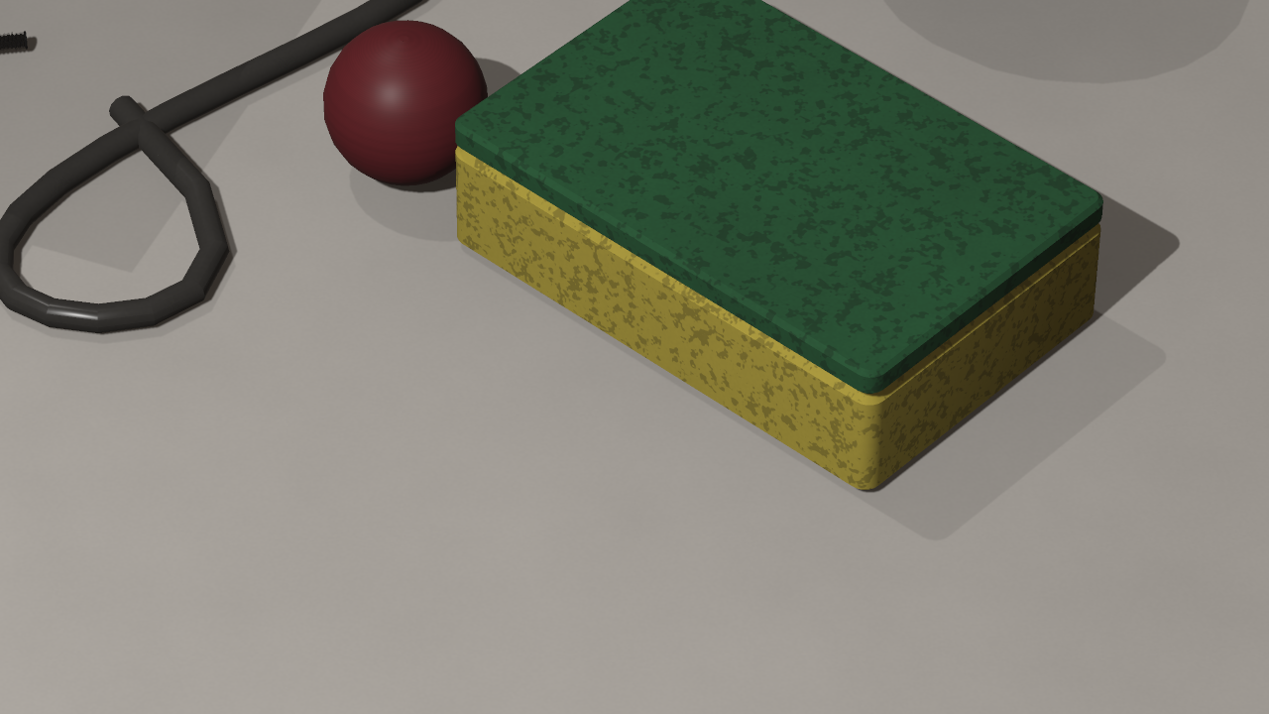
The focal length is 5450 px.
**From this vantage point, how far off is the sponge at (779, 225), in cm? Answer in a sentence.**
The scene depth at the sponge at (779, 225) is 103.7 cm.

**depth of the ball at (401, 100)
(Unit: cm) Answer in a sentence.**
Along the camera's viewing axis, the ball at (401, 100) is 107.0 cm out.

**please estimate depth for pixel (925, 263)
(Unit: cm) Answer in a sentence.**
The range from the camera to pixel (925, 263) is 102.9 cm.

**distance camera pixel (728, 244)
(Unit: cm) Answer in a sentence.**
From the viewpoint of this photo, pixel (728, 244) is 103.3 cm away.

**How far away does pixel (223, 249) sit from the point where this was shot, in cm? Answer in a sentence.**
From where the picture was taken, pixel (223, 249) is about 107.1 cm away.

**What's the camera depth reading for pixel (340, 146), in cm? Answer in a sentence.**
From the viewpoint of this photo, pixel (340, 146) is 108.1 cm away.

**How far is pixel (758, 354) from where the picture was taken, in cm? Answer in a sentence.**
Pixel (758, 354) appears at a camera distance of 102.6 cm.

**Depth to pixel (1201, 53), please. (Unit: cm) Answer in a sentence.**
The distance between the lens and pixel (1201, 53) is 112.6 cm.

